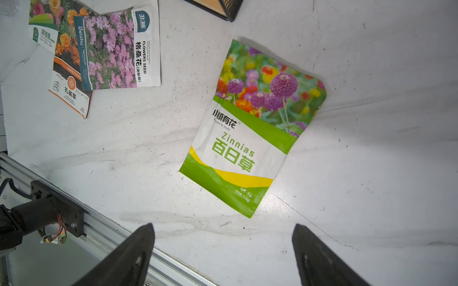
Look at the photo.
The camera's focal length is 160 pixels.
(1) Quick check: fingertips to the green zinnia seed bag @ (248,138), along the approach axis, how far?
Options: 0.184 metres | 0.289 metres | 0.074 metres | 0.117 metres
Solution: 0.117 metres
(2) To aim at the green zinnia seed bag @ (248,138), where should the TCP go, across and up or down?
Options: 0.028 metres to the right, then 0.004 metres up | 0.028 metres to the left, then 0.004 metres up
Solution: 0.028 metres to the right, then 0.004 metres up
